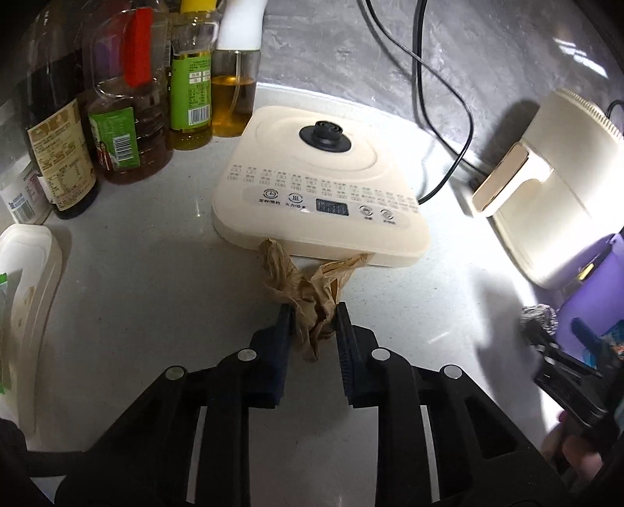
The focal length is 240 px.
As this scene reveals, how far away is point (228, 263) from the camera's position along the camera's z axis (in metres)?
0.156

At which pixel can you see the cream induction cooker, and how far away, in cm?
[324, 187], 18.4 cm

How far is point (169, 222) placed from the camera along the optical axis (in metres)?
0.163

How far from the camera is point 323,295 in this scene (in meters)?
0.128

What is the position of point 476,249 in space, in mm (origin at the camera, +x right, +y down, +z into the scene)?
(197, -2, 238)

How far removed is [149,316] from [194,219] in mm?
83

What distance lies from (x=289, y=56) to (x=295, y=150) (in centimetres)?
16.2

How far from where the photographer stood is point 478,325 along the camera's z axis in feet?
0.562

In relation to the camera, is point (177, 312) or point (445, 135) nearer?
point (177, 312)

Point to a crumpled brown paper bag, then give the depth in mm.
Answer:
[308,291], 132 mm

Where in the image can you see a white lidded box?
[31,281]

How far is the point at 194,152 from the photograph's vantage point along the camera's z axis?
0.730 feet

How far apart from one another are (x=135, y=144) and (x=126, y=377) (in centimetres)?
18.2

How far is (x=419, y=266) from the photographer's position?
196mm

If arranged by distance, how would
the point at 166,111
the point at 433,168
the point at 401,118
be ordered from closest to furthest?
the point at 166,111 < the point at 401,118 < the point at 433,168

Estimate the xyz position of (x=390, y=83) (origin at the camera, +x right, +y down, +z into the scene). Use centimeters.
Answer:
(10.8, -22.8, 25.6)

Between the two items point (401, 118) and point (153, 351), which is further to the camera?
point (401, 118)

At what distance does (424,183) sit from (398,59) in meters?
0.177

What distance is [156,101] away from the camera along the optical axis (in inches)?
5.82

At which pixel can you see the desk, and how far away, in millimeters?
[156, 281], 133 millimeters

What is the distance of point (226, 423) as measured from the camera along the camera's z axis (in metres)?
0.047
